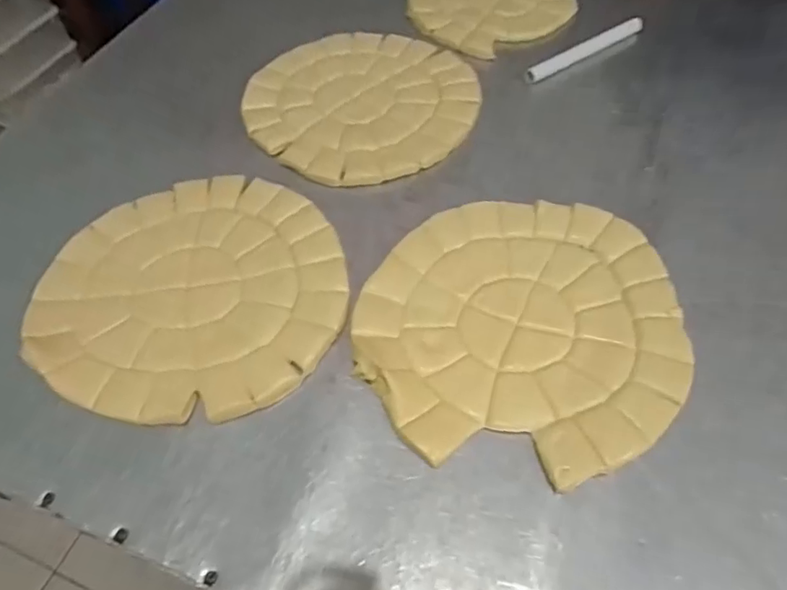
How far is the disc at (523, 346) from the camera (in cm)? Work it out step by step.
Edges: (353, 346), (692, 346)
Real size ≈ 32.7 cm
Size in pixels = 692 - 353 = 339 px
Focal length ≈ 550 px
Depth = focal length · real size / size in pixels = 550 · 32.7 / 339 = 53.1 cm
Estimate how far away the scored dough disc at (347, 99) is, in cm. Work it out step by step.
Edges: (241, 108), (480, 108)
Real size ≈ 31.7 cm
Size in pixels = 480 - 241 = 239 px
Depth = focal length · real size / size in pixels = 550 · 31.7 / 239 = 72.9 cm
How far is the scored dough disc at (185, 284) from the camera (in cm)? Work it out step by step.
Edges: (24, 313), (347, 311)
Real size ≈ 33.2 cm
Size in pixels = √((347 - 24)² + (313 - 311)²) = 323 px
Depth = focal length · real size / size in pixels = 550 · 33.2 / 323 = 56.5 cm
